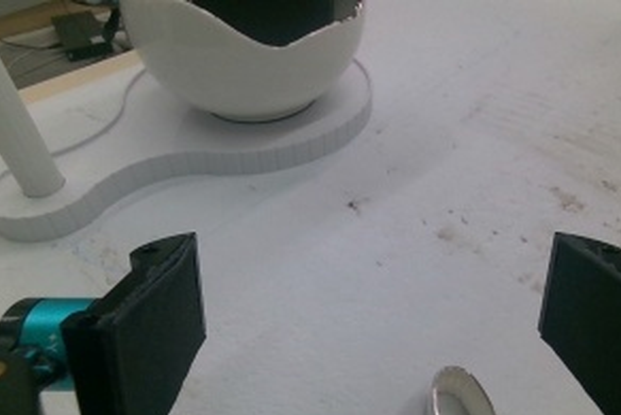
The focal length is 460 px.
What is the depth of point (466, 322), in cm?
19.6
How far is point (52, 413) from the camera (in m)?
0.17
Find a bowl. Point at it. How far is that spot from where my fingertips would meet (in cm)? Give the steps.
Where the fingertips would meet: pixel (371, 286), depth ≈ 11.4 cm
Bowl: pixel (247, 58), depth ≈ 22.7 cm
Ahead = object depth - fingertip depth = 22.7 - 11.4 = 11.3 cm
Right of the fingertips ≈ -5.1 cm
Down from the fingertips ≈ -10.4 cm
Straight-line distance = √(ahead² + right² + down²) = √(11.3² + (-5.1)² + (-10.4)²) = 16.2 cm
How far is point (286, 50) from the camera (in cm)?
22.8
